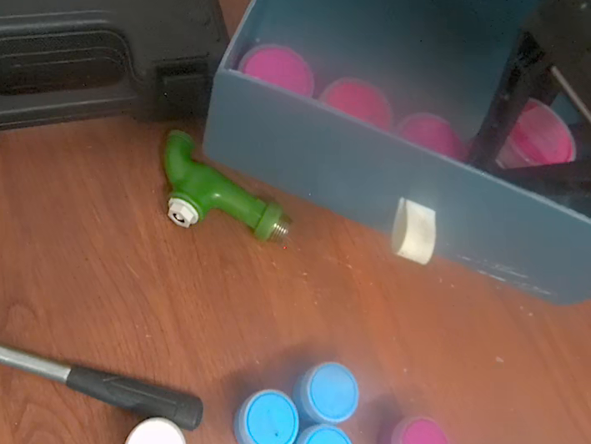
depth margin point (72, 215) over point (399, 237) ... 147 mm.
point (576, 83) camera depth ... 206 mm.
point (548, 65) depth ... 218 mm.
